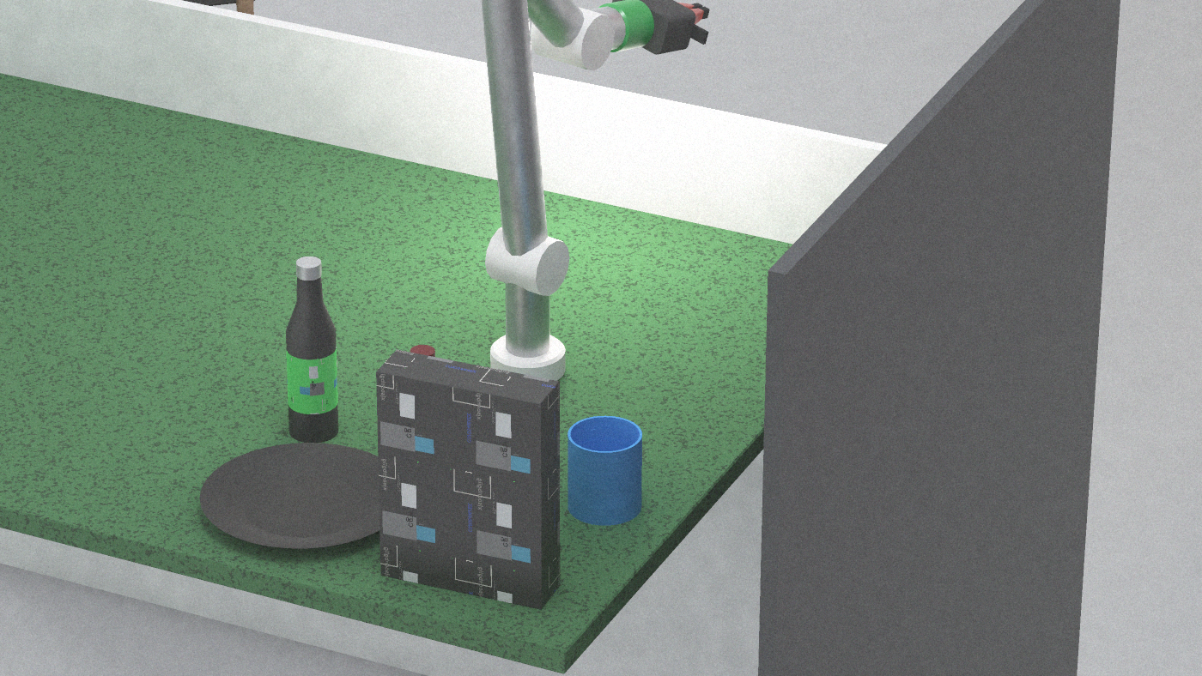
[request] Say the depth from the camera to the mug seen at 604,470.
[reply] 521cm.
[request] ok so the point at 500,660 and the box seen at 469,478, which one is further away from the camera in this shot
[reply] The point at 500,660.
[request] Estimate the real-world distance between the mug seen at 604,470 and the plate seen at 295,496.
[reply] 38cm.
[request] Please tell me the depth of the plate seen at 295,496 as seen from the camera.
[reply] 530cm.
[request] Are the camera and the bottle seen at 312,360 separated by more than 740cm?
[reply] No.
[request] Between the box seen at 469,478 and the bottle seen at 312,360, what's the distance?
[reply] 40cm.
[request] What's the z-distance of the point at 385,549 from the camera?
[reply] 513cm.
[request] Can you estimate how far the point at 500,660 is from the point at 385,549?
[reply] 131cm.
